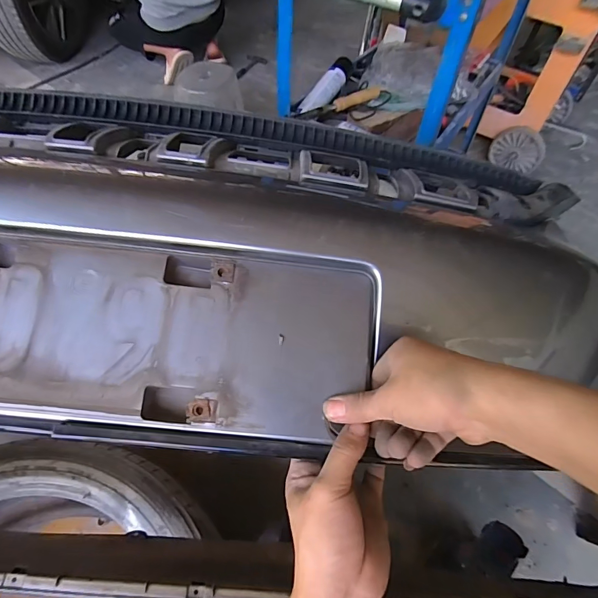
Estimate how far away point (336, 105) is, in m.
0.905
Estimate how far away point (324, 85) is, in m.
0.947
